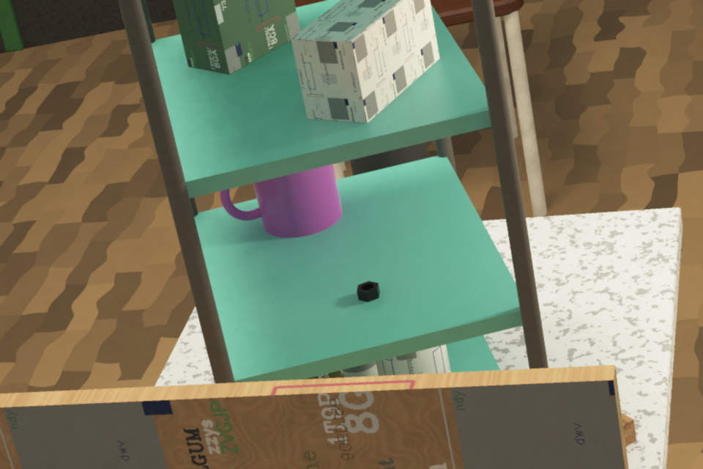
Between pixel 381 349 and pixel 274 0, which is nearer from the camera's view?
pixel 381 349

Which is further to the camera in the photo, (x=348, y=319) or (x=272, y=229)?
(x=272, y=229)

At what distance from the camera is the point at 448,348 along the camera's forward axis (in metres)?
1.96

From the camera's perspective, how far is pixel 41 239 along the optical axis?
3871mm

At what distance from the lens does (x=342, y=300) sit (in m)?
1.68

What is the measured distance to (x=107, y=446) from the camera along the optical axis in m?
1.42

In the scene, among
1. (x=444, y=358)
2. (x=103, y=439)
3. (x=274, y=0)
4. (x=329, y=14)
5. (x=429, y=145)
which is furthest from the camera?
(x=429, y=145)

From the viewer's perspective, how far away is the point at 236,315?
5.556 feet

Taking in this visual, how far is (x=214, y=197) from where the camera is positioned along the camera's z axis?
3.90 m

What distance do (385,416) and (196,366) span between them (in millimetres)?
725

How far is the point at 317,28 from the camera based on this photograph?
154.4cm

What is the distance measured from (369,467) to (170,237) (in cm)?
243.1

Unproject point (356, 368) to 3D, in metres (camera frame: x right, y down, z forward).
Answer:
(0.006, 0.143, 1.914)

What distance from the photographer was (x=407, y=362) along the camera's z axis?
1812 mm

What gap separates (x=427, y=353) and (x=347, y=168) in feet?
6.94

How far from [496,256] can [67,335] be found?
1905mm

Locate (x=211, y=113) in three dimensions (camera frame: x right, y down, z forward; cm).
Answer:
(-12.6, -10.9, 162.0)
